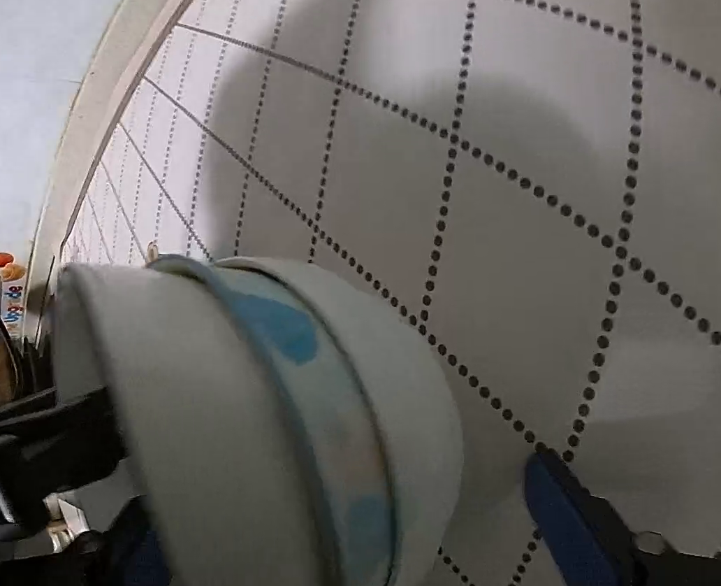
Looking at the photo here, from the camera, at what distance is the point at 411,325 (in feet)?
0.463

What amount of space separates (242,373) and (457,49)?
0.126m

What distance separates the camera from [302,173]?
0.179m

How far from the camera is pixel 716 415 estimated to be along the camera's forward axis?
78mm

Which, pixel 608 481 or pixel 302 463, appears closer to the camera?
pixel 302 463

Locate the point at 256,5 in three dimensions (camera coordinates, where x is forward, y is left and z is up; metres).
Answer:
(0.212, 0.062, 0.174)

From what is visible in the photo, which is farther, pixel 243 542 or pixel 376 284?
pixel 376 284

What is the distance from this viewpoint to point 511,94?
11.8 centimetres

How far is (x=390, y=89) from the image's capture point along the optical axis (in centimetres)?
14.8

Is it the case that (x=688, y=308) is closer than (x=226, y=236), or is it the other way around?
(x=688, y=308)

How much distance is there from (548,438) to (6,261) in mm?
892

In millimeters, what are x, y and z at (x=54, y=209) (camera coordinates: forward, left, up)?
(543, 476, 143)

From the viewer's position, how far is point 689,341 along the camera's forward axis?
3.36 inches

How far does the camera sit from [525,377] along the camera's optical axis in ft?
0.380

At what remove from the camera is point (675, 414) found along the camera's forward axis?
0.284ft

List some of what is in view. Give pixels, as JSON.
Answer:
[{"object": "white wall", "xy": [8, 0]}]

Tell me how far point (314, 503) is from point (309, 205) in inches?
5.16

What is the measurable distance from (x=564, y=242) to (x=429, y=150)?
5.5 centimetres
